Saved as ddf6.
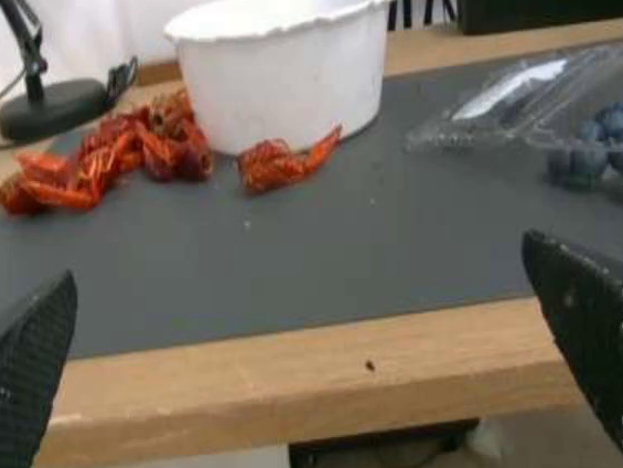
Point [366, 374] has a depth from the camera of 26 centimetres.
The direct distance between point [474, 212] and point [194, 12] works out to 35 centimetres.
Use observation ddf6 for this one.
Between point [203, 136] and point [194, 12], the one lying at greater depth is point [194, 12].
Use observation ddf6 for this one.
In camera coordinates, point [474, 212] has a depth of 37 centimetres.
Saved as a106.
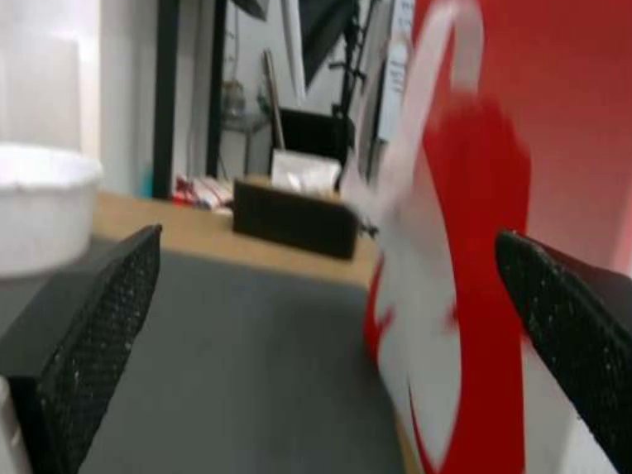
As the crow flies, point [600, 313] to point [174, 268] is 54 centimetres.
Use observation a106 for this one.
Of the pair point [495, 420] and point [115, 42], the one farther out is point [115, 42].
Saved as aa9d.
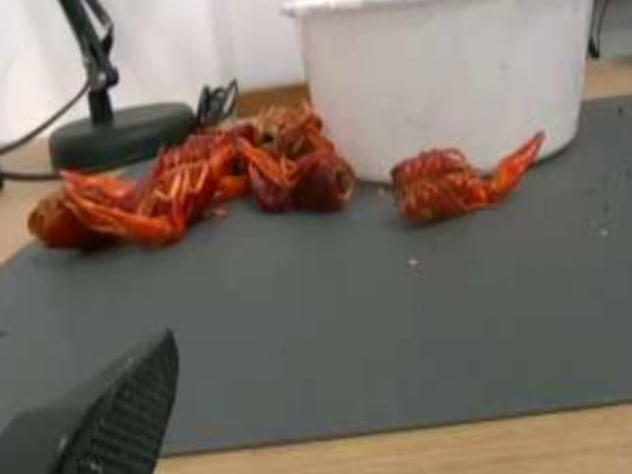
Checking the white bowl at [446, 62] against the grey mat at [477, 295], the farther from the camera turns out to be the white bowl.
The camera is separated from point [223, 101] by 71 centimetres.
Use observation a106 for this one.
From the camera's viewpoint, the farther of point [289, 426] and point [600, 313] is point [289, 426].
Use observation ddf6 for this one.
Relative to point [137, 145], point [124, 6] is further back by 26 centimetres.
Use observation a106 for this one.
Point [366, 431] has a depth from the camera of 35 centimetres.
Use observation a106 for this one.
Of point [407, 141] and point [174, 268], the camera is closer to point [407, 141].
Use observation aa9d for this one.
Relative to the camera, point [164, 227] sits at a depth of 36 centimetres.
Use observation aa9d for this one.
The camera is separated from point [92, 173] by 58 centimetres.
